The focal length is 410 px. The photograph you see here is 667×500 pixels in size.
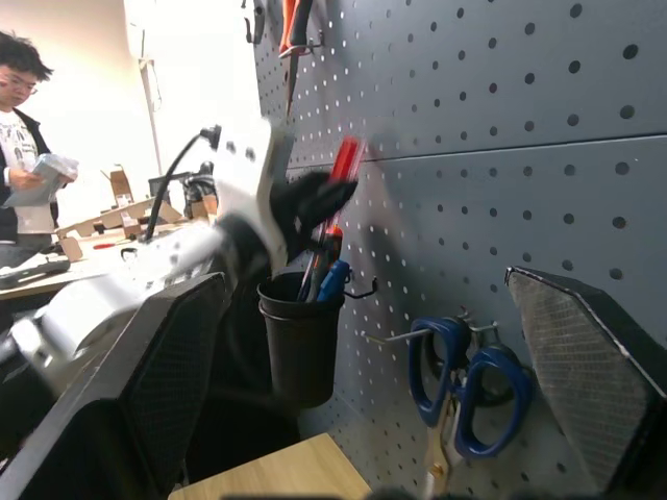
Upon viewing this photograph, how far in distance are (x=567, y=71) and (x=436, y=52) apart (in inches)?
3.82

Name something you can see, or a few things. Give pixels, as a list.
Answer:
- black cup [299,340]

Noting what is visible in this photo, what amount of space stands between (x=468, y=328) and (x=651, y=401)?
217 millimetres

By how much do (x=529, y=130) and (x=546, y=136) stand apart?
0.42 inches

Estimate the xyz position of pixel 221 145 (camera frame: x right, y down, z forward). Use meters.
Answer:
(-0.083, -0.084, 0.322)

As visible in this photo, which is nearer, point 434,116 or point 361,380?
point 434,116

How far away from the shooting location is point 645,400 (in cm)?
6.1

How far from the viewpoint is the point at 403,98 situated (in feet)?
1.022

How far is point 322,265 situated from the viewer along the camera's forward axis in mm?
381

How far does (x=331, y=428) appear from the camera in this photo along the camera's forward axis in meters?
0.593

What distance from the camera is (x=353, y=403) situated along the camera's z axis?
50.4 centimetres

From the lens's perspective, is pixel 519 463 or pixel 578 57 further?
pixel 519 463

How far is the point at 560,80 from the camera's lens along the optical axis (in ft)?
0.663

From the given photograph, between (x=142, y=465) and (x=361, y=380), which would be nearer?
(x=142, y=465)

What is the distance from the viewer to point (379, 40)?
0.323 m

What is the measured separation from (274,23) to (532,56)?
393 mm

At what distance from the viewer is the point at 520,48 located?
0.710 feet

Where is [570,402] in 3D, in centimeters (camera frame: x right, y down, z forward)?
(4.8, 3.0, 8.0)
